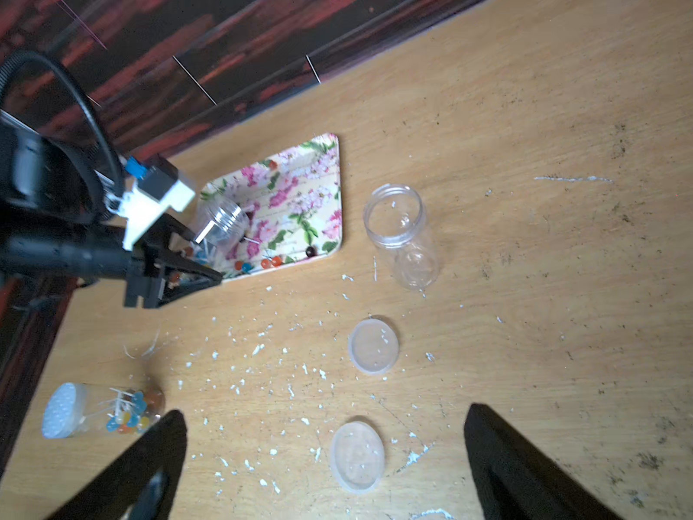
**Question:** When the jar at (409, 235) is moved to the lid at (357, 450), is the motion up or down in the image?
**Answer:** down

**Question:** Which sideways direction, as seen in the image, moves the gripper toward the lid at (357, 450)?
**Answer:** right

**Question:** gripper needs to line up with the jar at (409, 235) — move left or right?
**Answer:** right

